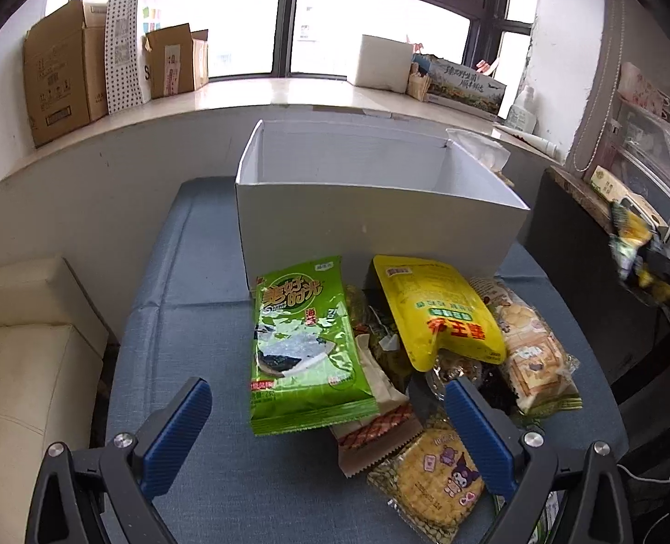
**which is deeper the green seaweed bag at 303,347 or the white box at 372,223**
the white box

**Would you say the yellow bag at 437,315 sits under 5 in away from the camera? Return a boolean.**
false

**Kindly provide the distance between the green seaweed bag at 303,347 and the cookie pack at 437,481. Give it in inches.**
5.4 in

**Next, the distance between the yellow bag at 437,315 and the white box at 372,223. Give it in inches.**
3.8 in

